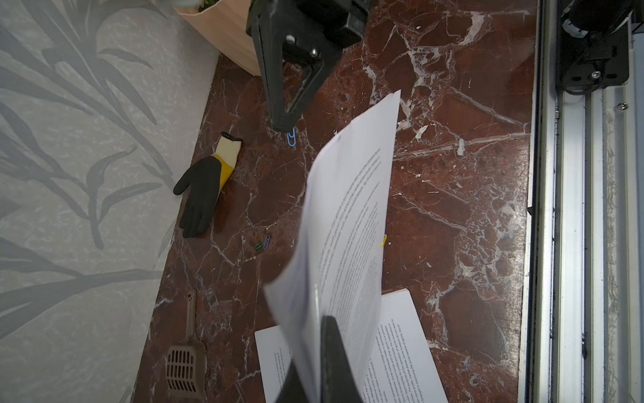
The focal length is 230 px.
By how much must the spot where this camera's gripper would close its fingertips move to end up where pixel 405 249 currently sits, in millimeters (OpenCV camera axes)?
(138, 24, 272)

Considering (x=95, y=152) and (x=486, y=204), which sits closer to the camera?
(x=486, y=204)

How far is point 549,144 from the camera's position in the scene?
0.324m

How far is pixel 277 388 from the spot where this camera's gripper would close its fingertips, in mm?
410

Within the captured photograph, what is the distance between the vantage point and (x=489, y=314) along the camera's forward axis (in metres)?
0.313

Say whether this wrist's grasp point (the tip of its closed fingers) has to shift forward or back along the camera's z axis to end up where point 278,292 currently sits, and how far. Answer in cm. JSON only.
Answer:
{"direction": "back", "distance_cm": 1.8}

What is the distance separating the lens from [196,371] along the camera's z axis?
446 mm

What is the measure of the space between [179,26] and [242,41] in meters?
0.257

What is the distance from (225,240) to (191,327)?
18.7 centimetres

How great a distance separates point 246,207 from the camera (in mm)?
503

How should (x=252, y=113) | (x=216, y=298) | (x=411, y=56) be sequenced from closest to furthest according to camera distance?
(x=411, y=56), (x=216, y=298), (x=252, y=113)

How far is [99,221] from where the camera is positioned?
46.1cm

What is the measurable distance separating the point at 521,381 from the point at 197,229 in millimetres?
599

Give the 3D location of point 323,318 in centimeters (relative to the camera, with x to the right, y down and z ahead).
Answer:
(0.1, 4.1, 8.4)

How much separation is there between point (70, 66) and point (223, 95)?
277 millimetres

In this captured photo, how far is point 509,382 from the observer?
0.292 m

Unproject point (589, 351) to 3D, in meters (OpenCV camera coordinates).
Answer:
(0.326, 0.172, 0.273)

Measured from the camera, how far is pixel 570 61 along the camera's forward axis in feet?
1.068

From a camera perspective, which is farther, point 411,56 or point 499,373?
point 411,56

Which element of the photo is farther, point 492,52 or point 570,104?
point 492,52

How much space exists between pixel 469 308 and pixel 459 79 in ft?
1.137

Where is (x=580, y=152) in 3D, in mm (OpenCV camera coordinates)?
(357, -61, 310)

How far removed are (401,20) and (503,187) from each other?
35.6 centimetres

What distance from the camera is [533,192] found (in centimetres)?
32.1

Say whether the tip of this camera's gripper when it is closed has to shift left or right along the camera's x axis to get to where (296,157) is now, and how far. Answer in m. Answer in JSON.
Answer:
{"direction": "left", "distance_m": 0.053}

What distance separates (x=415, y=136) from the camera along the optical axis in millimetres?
397

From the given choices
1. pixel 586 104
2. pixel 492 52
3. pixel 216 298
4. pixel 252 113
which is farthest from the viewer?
pixel 252 113
